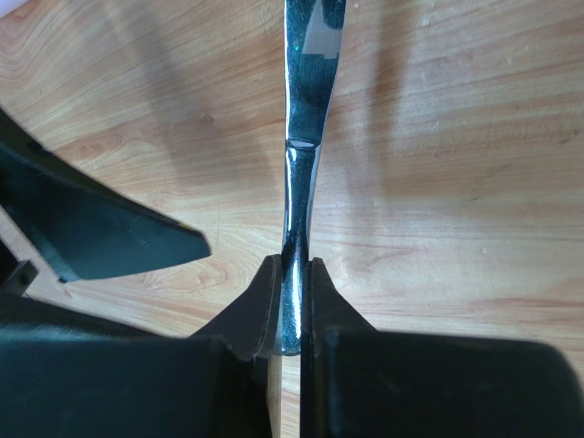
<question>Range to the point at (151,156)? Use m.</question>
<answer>Estimated at 0.238 metres.</answer>
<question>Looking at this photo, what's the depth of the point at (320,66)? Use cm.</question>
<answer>Maybe 11.3 centimetres.</answer>
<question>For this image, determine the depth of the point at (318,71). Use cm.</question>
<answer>The camera is 11.3 centimetres from the point at (318,71).</answer>
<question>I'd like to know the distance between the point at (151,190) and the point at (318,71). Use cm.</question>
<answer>~17.6 centimetres</answer>
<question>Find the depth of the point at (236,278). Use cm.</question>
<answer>The depth is 24.8 centimetres.</answer>
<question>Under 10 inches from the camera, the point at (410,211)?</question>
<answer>yes</answer>
